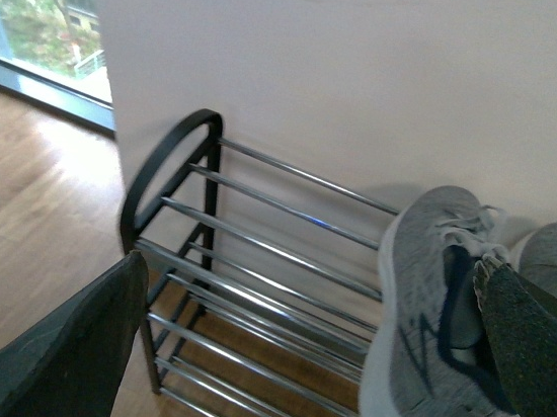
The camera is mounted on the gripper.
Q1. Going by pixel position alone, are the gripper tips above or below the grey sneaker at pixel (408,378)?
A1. Above.

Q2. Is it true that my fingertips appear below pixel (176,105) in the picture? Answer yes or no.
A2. Yes.

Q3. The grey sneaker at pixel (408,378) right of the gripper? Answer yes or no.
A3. Yes.

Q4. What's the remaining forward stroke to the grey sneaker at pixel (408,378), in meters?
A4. Roughly 0.082 meters.

